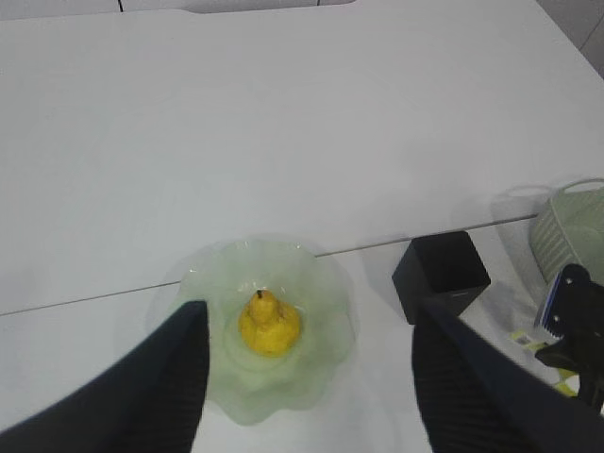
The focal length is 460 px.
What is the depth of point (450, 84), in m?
0.881
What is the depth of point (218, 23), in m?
0.930
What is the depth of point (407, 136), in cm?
79.9
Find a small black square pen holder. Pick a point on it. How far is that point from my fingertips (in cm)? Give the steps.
Where the fingertips would meet: pixel (311, 332), depth ≈ 12.0 cm
Small black square pen holder: pixel (441, 268), depth ≈ 54.4 cm
Forward = object depth − fingertip depth = 54.4 − 12.0 = 42.4 cm
Right of the fingertips ≈ 15.9 cm
Down from the fingertips ≈ 3.6 cm
Distance = √(forward² + right² + down²) = √(42.4² + 15.9² + 3.6²) = 45.4 cm
